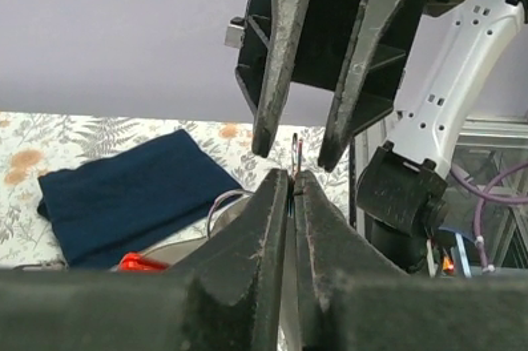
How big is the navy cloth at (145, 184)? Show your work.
Actual size ≈ 21.4 cm
Endpoints: (54, 233), (204, 154)
Size in pixels = √((204 - 54)² + (233 - 154)²) = 170 px
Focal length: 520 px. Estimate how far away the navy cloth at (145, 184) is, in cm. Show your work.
Depth = focal length × actual size / size in pixels = 520 × 21.4 / 170 = 65.5 cm
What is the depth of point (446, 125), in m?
0.51
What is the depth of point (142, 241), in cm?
61.3
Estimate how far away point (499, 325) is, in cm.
3.3
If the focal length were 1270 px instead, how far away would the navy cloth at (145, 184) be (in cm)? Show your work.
Depth = focal length × actual size / size in pixels = 1270 × 21.4 / 170 = 159.9 cm
